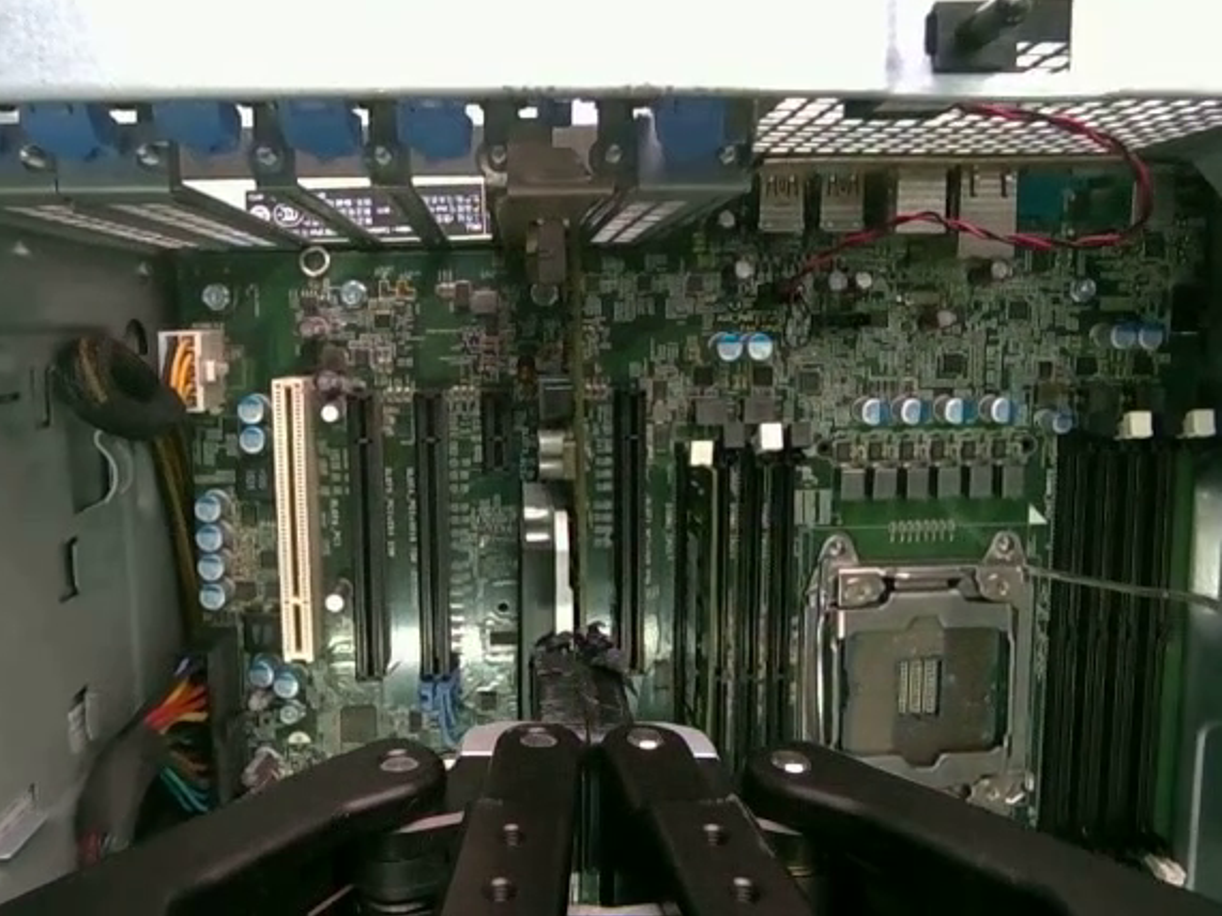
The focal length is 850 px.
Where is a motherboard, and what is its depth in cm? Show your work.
Position in the image: (773, 469)
Edge pixels: (202, 496), (1182, 496)
Size in pixels = 1182 − 202 = 980 px
True size ≈ 31.1 cm
Depth = focal length × true size / size in pixels = 850 × 31.1 / 980 = 27.0 cm
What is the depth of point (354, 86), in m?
0.109
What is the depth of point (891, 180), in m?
0.234
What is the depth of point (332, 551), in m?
0.265
